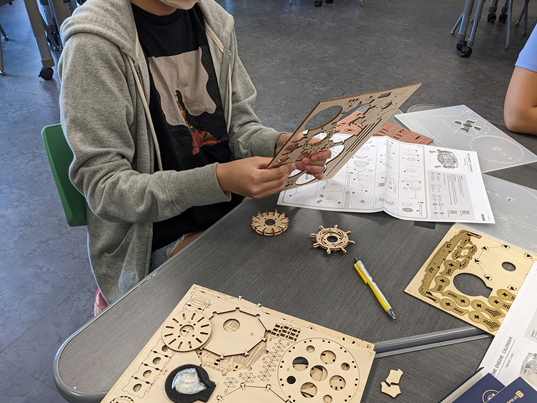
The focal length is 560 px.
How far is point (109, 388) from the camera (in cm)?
76.3
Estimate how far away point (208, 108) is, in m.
1.193
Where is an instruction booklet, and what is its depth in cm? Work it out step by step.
Location: (402, 184)
Opposite edges: (283, 191), (482, 184)
Span in the image = √((482 - 283)² + (191 - 184)²) = 199 px
Real span ≈ 40.4 cm
Distance from the camera = focal length × real span / span in the image = 560 × 40.4 / 199 = 113.7 cm
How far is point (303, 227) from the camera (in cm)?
102.5
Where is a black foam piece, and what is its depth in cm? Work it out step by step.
Location: (186, 396)
Opposite edges: (165, 388), (214, 385)
Span in the image = √((214 - 165)² + (388 - 385)²) = 49 px
Real span ≈ 6.7 cm
Distance from the camera = focal length × real span / span in the image = 560 × 6.7 / 49 = 76.6 cm
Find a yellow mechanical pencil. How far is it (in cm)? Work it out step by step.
Location: (373, 287)
Opposite edges: (354, 257), (394, 318)
Span in the image = √((394 - 354)² + (318 - 257)²) = 73 px
Real span ≈ 12.0 cm
Distance from the camera = focal length × real span / span in the image = 560 × 12.0 / 73 = 92.1 cm
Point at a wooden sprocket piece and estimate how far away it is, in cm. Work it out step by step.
Location: (187, 331)
Opposite edges: (162, 339), (210, 322)
Span in the image = √((210 - 162)² + (339 - 322)²) = 51 px
Real span ≈ 7.6 cm
Distance from the camera = focal length × real span / span in the image = 560 × 7.6 / 51 = 83.5 cm
